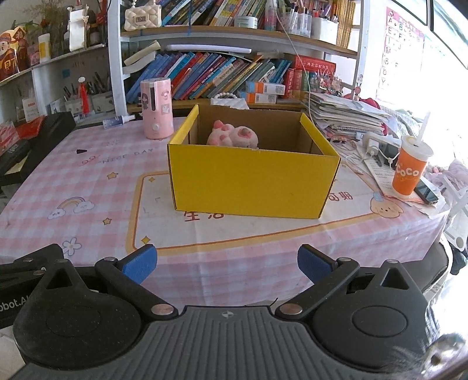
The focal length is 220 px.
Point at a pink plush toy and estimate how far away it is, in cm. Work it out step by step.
Location: (225, 135)
Endpoints: (211, 132), (256, 136)
Span in pixels = sqrt((256 - 211)^2 + (136 - 132)^2) = 45 px
Actual span: about 9.2 cm
Depth = focal length * actual span / span in pixels = 220 * 9.2 / 45 = 45.0 cm
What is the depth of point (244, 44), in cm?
74.3
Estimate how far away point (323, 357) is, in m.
0.036
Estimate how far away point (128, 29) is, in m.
0.512
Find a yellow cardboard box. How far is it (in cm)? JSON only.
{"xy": [285, 178], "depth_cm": 29.8}
